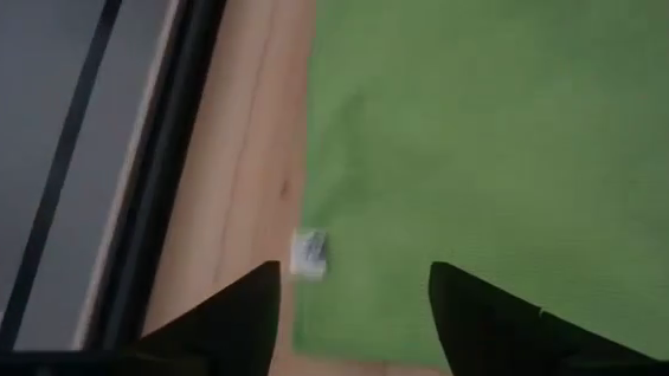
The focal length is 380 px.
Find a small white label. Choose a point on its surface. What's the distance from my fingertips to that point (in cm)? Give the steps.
Where the fingertips would meet: pixel (363, 283), depth ≈ 11.0 cm
Small white label: pixel (309, 253), depth ≈ 19.0 cm
Ahead = object depth - fingertip depth = 19.0 - 11.0 = 8.0 cm
Right of the fingertips ≈ -1.9 cm
Down from the fingertips ≈ -0.1 cm
Total distance = √(ahead² + right² + down²) = √(8.0² + (-1.9)² + (-0.1)²) = 8.2 cm
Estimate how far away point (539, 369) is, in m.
0.063
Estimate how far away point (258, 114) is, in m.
0.213
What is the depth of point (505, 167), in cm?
18.0
